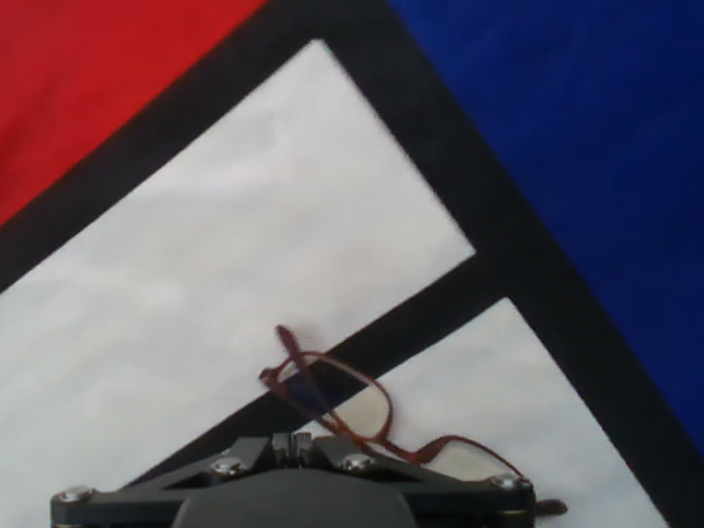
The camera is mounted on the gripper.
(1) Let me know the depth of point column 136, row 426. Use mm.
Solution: about 284 mm
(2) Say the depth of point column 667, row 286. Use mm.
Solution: about 263 mm
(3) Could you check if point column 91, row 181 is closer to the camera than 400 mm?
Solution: yes
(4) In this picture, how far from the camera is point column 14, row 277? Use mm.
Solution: about 265 mm
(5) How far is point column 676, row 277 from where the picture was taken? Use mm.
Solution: about 262 mm
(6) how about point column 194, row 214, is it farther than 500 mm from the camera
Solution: no
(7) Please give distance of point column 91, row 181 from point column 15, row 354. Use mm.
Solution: about 83 mm
